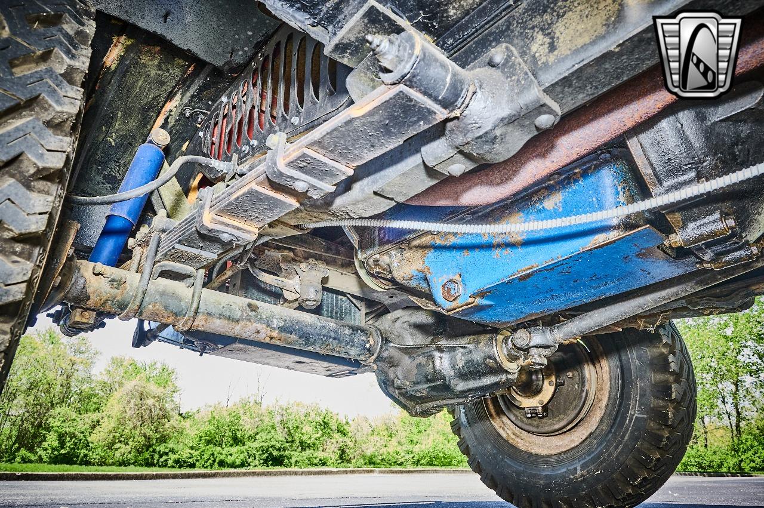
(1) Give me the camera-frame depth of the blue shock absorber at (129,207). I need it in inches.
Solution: Approximately 47.9 in.
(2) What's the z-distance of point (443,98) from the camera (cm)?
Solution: Approximately 63.5 cm.
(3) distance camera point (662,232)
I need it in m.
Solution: Approximately 0.821 m.
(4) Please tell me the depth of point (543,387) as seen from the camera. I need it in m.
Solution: Approximately 1.506 m.
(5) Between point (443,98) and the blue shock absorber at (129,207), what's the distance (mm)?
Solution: Approximately 905 mm.
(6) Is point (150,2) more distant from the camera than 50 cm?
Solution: Yep.
